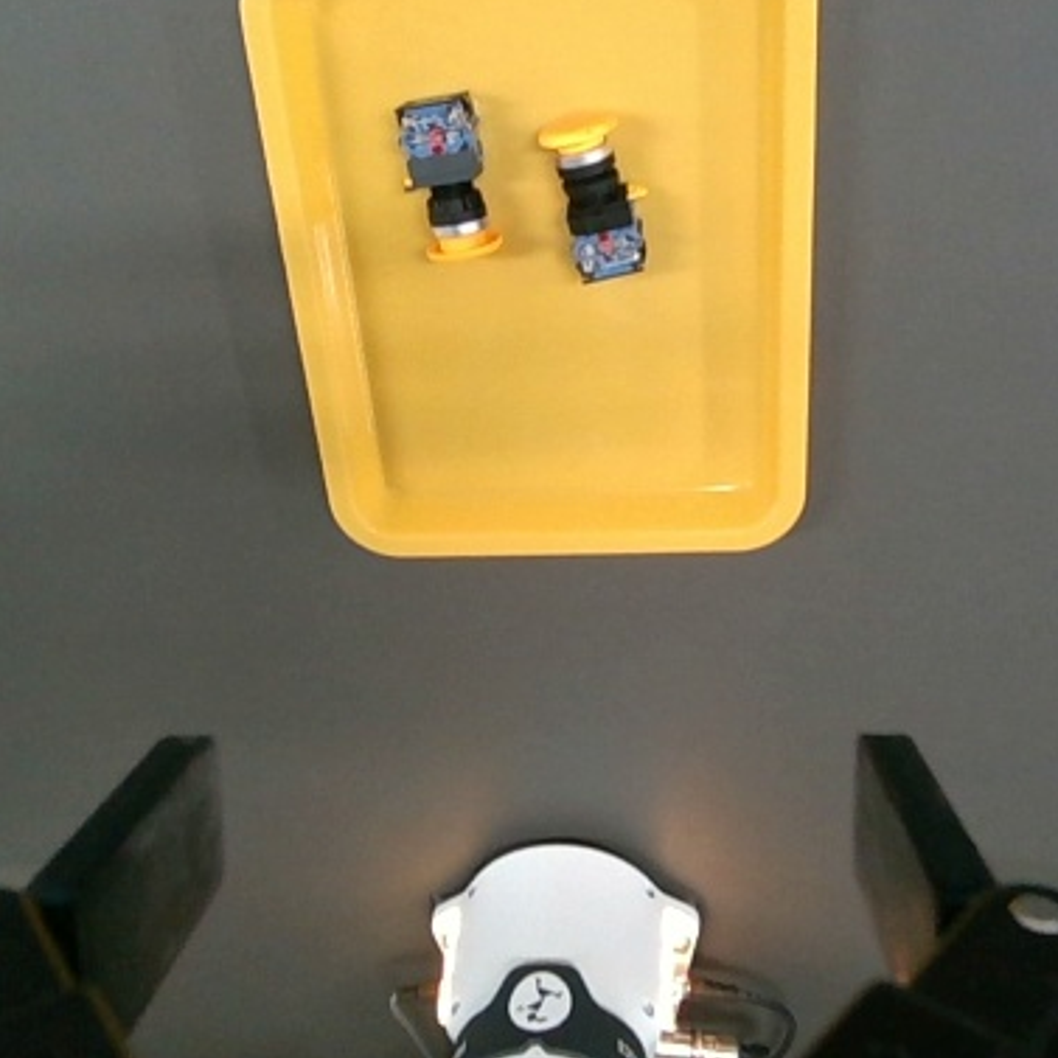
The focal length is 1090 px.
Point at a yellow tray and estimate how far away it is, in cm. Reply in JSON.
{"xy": [509, 408], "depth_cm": 61.4}
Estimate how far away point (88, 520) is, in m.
0.66
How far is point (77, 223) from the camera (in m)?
0.58
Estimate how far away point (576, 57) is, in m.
0.53
